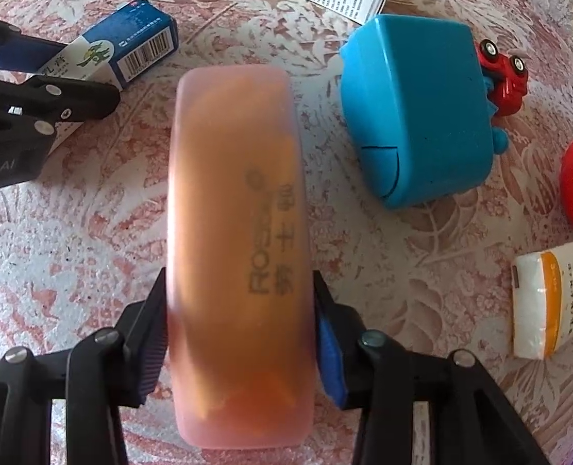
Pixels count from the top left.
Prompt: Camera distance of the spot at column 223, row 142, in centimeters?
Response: 10.4

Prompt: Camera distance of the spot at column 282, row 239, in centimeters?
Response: 10.0

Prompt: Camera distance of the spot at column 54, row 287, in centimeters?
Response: 11.5

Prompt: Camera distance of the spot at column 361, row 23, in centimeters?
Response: 16.4

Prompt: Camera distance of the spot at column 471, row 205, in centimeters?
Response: 14.8

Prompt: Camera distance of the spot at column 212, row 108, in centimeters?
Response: 10.6

